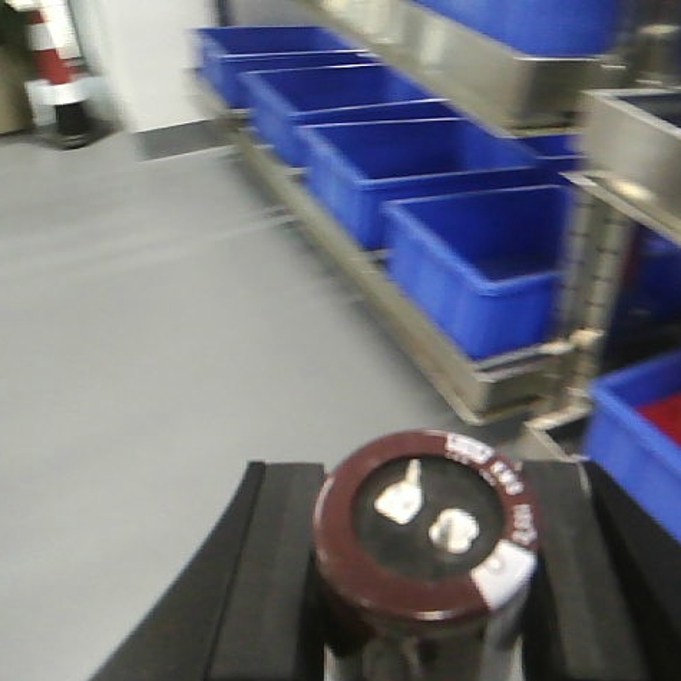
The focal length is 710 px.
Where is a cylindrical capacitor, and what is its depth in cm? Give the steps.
Position in the image: (426, 515)
Edges: (317, 559), (535, 559)
Apparent span = 535 − 317 = 218 px
Physical span ≈ 3.0 cm
Depth = focal length × physical span ÷ apparent span = 710 × 3.0 ÷ 218 = 9.8 cm
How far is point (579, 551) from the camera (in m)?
0.102
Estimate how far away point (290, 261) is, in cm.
202.3
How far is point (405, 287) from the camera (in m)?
1.508
